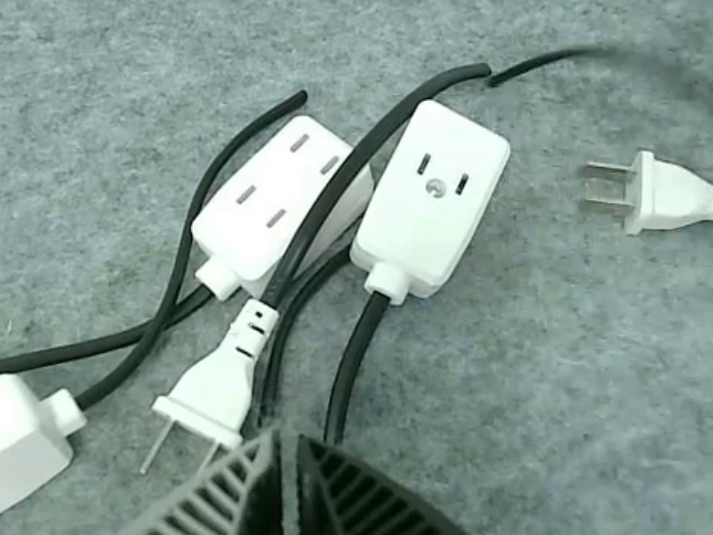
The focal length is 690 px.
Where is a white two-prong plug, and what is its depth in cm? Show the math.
Location: (663, 197)
Edge pixels: (672, 163), (677, 229)
Size in pixels = √((677 − 672)² + (229 − 163)²) = 66 px
Physical size ≈ 1.8 cm
Depth = focal length × physical size / size in pixels = 690 × 1.8 / 66 = 18.8 cm
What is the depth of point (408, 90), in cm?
20.2
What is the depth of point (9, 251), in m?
0.182
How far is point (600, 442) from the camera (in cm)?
16.4
